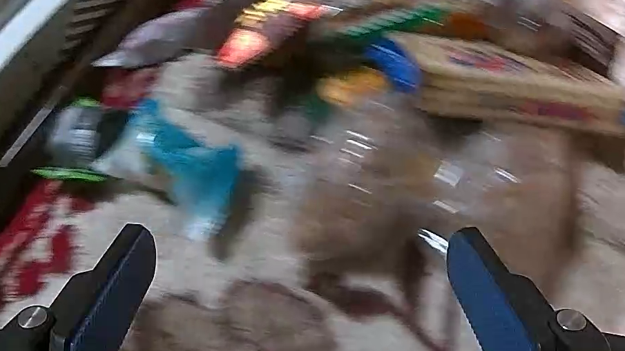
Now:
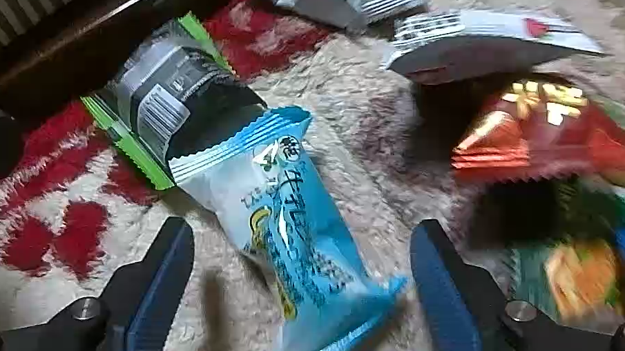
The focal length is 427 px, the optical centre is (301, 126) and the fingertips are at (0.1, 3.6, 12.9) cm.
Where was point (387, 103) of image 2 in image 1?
[206, 77]
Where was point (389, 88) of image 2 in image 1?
[205, 71]
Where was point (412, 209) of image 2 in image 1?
[238, 119]
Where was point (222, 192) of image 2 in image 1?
[125, 157]
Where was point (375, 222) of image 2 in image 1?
[221, 137]
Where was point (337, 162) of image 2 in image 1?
[187, 121]
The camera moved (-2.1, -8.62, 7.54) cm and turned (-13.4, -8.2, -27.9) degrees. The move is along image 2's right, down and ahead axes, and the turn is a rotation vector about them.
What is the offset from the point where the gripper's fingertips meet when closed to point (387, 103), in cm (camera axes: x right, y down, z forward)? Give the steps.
In image 1: (206, 77)
Lens distortion: small
Without the rotation = (206, 77) rotated by (13.4, 8.2, 27.9) degrees = (322, -50)
Shift in y = -50 - 103 = -153 px
Pixels from centre = -50 - 126 = -176 px
Depth = (focal length · move down - pixels from centre · move ahead) / shift = (427 · (-8.62) - (-176) · 7.54) / (-153) = (-3680.74 - (-1327.04)) / (-153) = -2353.7 / (-153) = 15.4 cm
Right of the camera = (x - centre x) · depth / focal length = (387 - 301) · 15.4 / 427 = 3.1 cm
Down from the camera = (y - centre y) · depth / focal length = (103 - 126) · 15.4 / 427 = -0.8 cm
From the fingertips = (right, down, depth) - fingertips = (3.1, -0.8, 15.4) - (0.1, 3.6, 12.9) = (3.0, -4.4, 2.5) cm
Between the fingers? no
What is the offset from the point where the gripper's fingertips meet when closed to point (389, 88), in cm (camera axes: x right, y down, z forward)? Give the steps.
In image 1: (205, 71)
Lens distortion: small
Without the rotation = (205, 71) rotated by (13.4, 8.2, 27.9) degrees = (324, -57)
Shift in y = -57 - 88 = -145 px
Pixels from centre = -57 - 126 = -183 px
Depth = (focal length · move down - pixels from centre · move ahead) / shift = (427 · (-8.62) - (-183) · 7.54) / (-145) = (-3680.74 - (-1379.82)) / (-145) = -2300.92 / (-145) = 15.9 cm
Right of the camera = (x - centre x) · depth / focal length = (389 - 301) · 15.9 / 427 = 3.3 cm
Down from the camera = (y - centre y) · depth / focal length = (88 - 126) · 15.9 / 427 = -1.4 cm
From the fingertips = (right, down, depth) - fingertips = (3.3, -1.4, 15.9) - (0.1, 3.6, 12.9) = (3.2, -5.0, 3.0) cm
Between the fingers? no
